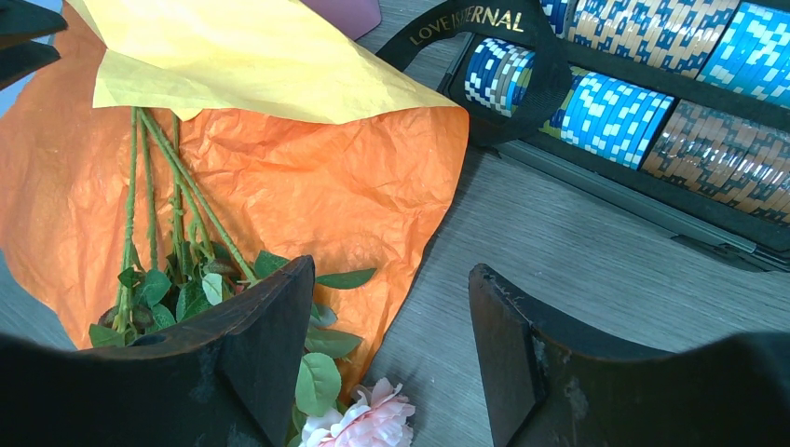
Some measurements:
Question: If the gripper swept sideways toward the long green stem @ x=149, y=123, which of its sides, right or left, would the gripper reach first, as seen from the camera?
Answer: right

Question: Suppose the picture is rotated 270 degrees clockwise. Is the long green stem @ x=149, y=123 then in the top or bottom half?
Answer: bottom

